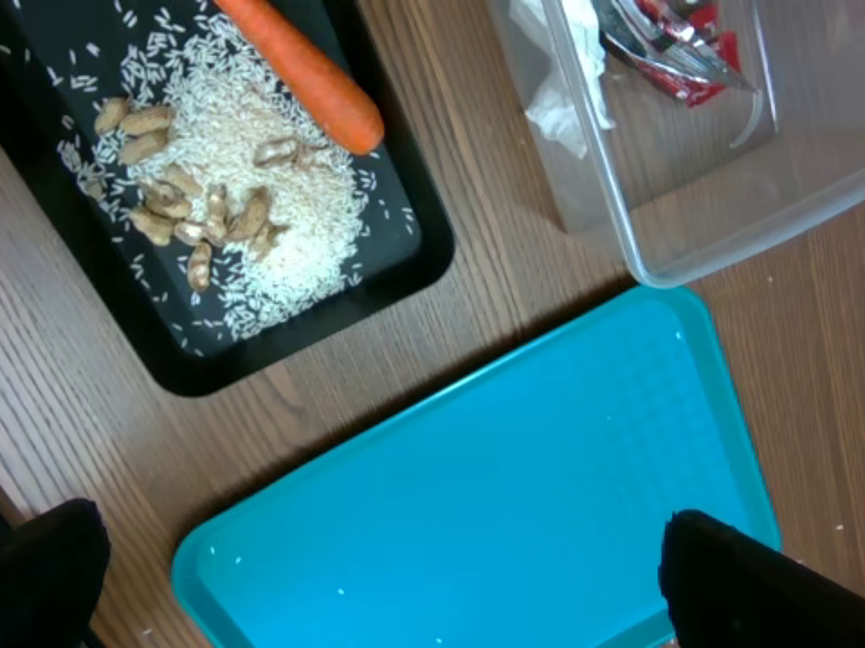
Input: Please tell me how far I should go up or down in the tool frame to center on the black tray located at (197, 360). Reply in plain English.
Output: The gripper's vertical error to the black tray located at (197, 360), expressed in its own frame, is 10.5 centimetres down.
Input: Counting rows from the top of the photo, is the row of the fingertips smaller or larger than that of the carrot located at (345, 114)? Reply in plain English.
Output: The row number is larger for the fingertips.
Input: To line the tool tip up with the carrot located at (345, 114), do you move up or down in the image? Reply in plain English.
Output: To aim directly at the carrot, the end effector must shift, in its own camera frame, up.
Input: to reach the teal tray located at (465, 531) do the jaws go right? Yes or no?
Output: Yes
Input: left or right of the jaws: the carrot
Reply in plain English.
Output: The lateral correction needed for the carrot is to the left.
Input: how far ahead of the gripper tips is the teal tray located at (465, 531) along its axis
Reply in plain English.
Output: Counting only the direction the gripper points, the teal tray located at (465, 531) is ahead of the jaw tips by 25.0 centimetres.
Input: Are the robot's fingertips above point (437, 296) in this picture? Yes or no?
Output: No.
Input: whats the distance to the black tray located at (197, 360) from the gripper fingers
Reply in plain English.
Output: From the end effector fingertips to the black tray located at (197, 360) it is 28.8 centimetres.
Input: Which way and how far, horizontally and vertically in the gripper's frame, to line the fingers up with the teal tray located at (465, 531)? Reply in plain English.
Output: To line the gripper up with the teal tray located at (465, 531) in its own frame, it should move 5.9 centimetres right and 25.4 centimetres down.
